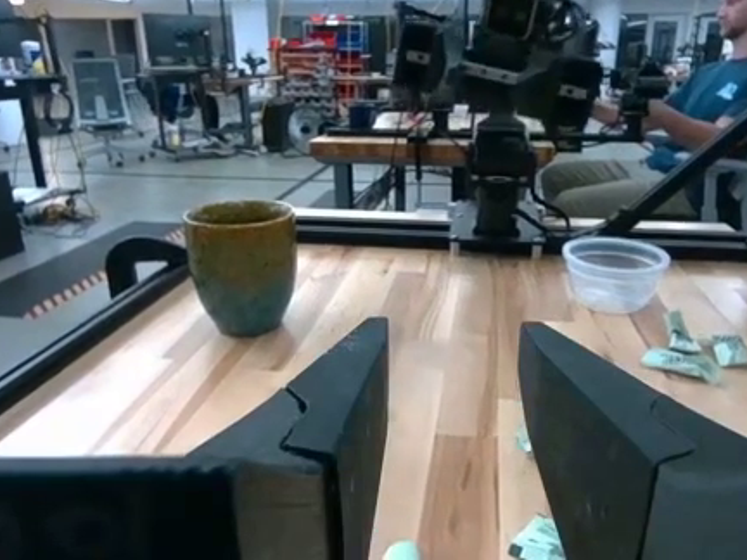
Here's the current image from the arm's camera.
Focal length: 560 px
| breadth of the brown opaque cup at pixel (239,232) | 0.094 m |
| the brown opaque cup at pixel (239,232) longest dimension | 0.133 m |
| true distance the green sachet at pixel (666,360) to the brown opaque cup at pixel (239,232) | 0.387 m |
